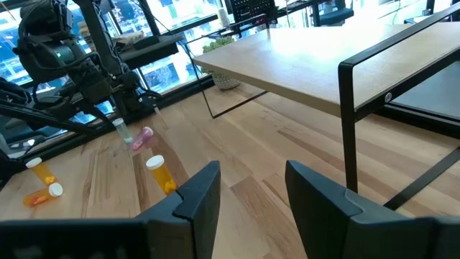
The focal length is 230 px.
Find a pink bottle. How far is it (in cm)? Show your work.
Pixel: (146, 133)
Opposite edges: (131, 148), (151, 129)
Size in the image = √((151 - 131)² + (148 - 129)²) = 28 px
Actual size ≈ 6.3 cm
Distance = focal length × actual size / size in the image = 230 × 6.3 / 28 = 51.8 cm
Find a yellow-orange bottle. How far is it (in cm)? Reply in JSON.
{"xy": [155, 164], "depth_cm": 34.3}
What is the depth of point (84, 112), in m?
0.51
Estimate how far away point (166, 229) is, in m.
0.04
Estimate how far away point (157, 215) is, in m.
0.06
